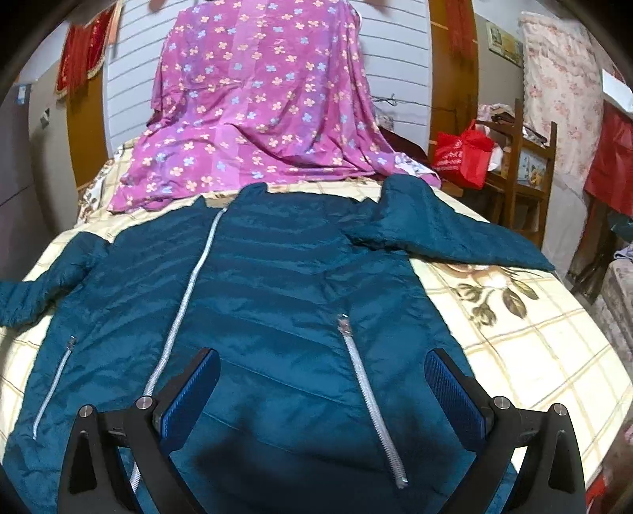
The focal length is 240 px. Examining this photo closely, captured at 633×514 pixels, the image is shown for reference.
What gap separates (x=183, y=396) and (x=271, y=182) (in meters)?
0.899

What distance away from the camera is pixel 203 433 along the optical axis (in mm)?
130

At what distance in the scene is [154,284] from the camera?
11.03 inches

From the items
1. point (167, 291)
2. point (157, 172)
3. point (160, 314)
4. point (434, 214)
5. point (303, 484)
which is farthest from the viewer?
point (157, 172)

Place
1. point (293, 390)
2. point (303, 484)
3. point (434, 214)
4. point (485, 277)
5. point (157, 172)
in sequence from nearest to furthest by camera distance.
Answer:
point (303, 484)
point (293, 390)
point (485, 277)
point (434, 214)
point (157, 172)

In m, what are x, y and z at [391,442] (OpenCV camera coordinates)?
(0.050, 0.111, 0.137)

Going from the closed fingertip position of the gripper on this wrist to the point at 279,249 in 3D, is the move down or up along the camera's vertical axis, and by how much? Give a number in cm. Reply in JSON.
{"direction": "up", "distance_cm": 8.2}

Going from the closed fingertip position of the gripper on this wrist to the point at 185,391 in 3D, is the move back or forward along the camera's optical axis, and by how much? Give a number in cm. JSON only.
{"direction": "back", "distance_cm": 5.6}

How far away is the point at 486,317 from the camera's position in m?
0.253

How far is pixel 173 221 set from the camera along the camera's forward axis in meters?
0.436

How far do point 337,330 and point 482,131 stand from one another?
1.265 meters

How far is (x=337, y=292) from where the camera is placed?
0.875 ft

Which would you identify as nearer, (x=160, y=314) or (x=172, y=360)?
(x=172, y=360)

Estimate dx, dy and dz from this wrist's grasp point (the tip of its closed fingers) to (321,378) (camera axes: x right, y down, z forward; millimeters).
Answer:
(1, 40, 51)

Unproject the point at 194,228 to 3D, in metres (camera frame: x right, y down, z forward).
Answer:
(-0.237, -0.100, 0.415)

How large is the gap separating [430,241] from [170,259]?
40.1 centimetres

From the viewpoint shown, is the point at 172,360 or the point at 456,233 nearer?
the point at 172,360

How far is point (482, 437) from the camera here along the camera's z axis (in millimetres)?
53

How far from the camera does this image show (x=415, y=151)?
102.8 cm

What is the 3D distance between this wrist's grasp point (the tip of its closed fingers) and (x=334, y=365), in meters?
0.071

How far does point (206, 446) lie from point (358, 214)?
1.294 ft

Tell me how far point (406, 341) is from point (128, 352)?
276mm

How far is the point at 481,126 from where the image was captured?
828 millimetres

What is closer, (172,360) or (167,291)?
(172,360)

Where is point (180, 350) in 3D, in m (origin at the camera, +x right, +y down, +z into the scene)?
(-0.128, 0.065, 0.196)

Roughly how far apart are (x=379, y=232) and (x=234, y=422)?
0.963 feet

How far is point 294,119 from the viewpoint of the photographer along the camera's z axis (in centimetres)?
84.6
